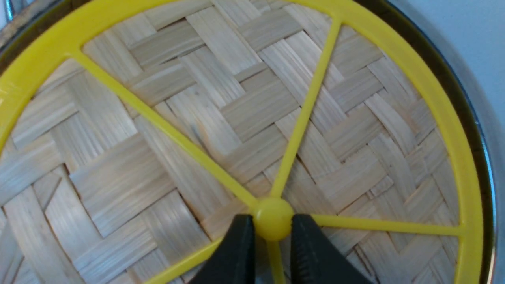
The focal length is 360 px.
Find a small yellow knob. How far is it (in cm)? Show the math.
Position in the image: (272, 212)
Opposite edges: (253, 219), (290, 219)
Span in pixels = 290 - 253 = 37 px
True span ≈ 1.2 cm
Distance from the camera = focal length * true span / span in pixels = 360 * 1.2 / 37 = 11.7 cm
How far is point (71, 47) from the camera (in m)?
0.132
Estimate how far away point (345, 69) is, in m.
0.152
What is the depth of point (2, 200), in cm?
11.1
